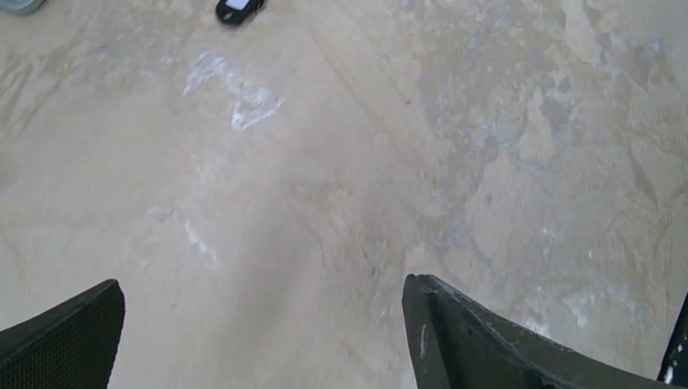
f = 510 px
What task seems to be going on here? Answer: Unclear; nothing is being held
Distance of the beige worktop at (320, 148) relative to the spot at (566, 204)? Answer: ~13.4 centimetres
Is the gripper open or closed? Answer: The gripper is open.
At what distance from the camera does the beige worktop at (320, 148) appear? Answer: ~28.1 centimetres
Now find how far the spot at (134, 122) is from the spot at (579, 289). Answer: ~25.4 centimetres
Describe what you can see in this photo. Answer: A mottled beige, stone-like surface fills most of the view, with pale grey and whitish patches. Two dark gripper fingers reach in from the bottom, and a small black object with a light patch is cut off by the top edge. Part of a rounded grey-blue item shows in the top left corner, and part of something black shows at the lower right edge.
